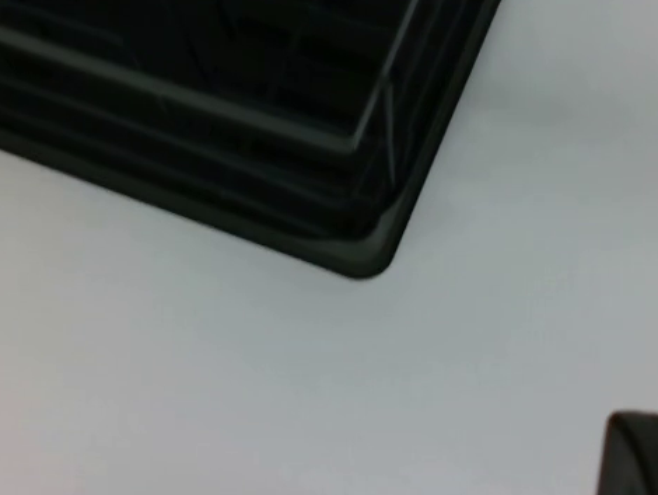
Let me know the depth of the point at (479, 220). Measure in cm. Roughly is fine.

40 centimeters.

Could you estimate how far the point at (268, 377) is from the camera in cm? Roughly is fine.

37 centimeters.

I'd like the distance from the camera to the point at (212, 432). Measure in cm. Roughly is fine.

37 centimeters.

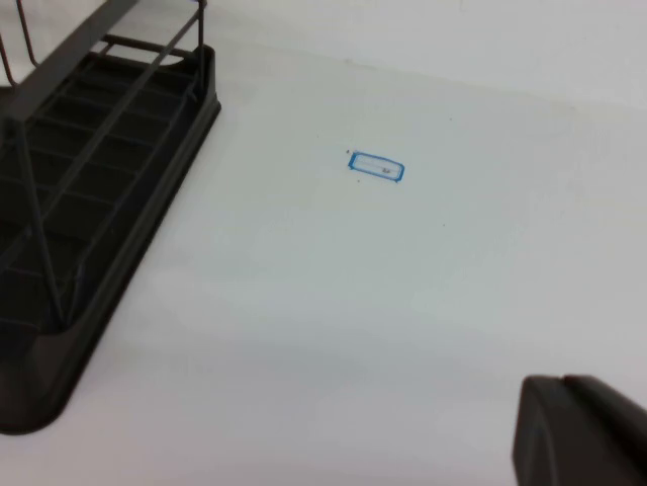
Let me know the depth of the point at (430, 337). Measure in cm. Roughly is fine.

31 centimeters.

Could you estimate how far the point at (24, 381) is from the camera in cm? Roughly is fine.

23 centimeters.

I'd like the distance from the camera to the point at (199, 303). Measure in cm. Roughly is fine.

30 centimeters.

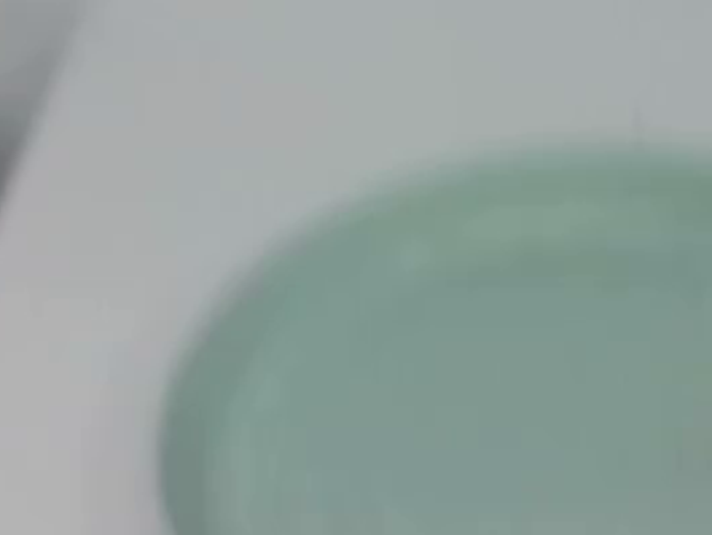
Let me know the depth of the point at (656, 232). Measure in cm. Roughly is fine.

46 centimeters.

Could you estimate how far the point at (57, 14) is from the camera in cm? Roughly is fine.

60 centimeters.

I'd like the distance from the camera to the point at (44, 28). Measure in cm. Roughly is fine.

61 centimeters.

